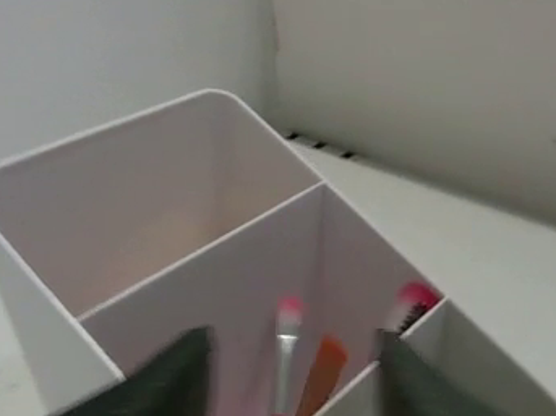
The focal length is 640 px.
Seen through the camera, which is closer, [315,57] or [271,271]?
[271,271]

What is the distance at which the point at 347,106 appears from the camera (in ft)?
1.75

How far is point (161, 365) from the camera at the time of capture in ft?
0.43

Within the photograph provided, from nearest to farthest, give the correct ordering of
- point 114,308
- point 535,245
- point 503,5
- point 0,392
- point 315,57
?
point 114,308, point 0,392, point 535,245, point 503,5, point 315,57

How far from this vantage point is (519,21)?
0.41 metres

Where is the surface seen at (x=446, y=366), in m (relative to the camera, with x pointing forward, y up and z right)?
(0.114, -0.029, 0.031)

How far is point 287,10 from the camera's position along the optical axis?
1.760ft

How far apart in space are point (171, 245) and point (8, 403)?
118 mm

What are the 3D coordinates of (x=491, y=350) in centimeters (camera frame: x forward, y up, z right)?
(18.6, -4.3, 6.5)

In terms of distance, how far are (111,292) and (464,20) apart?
1.075ft

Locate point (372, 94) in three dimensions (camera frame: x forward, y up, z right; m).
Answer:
(0.514, 0.090, 0.076)

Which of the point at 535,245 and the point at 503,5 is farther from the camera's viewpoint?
the point at 503,5

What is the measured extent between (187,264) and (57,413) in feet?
0.27

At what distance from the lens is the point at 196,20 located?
0.50 m

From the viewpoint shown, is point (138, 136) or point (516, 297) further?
point (516, 297)

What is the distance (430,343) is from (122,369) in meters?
0.11

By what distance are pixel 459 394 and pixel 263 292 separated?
0.11 metres

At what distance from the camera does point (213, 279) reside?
7.19 inches

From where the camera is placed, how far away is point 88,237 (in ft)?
0.67

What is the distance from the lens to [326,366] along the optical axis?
0.23m

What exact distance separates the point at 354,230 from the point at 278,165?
0.117 ft

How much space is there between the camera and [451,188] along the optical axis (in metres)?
0.49

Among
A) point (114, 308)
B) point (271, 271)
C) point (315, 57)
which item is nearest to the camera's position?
point (114, 308)
